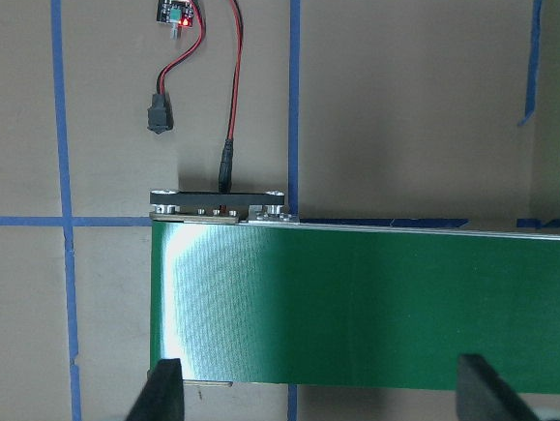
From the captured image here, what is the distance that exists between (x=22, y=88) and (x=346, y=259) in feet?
1.210

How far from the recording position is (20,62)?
454 mm

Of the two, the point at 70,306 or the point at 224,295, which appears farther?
the point at 70,306

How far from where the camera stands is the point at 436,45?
0.452m

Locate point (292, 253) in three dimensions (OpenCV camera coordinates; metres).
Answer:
(0.011, 0.038, 0.406)

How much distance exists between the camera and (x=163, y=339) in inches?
16.39

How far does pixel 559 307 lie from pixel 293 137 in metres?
0.298

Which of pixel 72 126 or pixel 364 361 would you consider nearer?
pixel 364 361

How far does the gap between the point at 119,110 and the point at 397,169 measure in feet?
0.963

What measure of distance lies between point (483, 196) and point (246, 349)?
0.289 meters

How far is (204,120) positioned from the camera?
46.2 cm

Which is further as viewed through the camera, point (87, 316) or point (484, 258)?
point (87, 316)

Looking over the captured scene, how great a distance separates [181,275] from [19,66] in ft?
0.900

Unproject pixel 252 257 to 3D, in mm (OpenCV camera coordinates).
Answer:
(-25, 43, 407)

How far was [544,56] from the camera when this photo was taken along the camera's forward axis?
45.4cm

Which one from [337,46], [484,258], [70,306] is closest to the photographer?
[484,258]

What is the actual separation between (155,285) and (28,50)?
274 millimetres

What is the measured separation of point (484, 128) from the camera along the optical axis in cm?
46.3

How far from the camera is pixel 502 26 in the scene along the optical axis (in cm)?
45.0

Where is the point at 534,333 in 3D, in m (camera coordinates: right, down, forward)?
(0.235, 0.114, 0.415)

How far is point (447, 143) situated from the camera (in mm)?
465

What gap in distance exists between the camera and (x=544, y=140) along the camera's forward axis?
18.29 inches

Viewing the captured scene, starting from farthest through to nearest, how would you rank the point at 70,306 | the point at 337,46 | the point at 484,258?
the point at 70,306 > the point at 337,46 > the point at 484,258
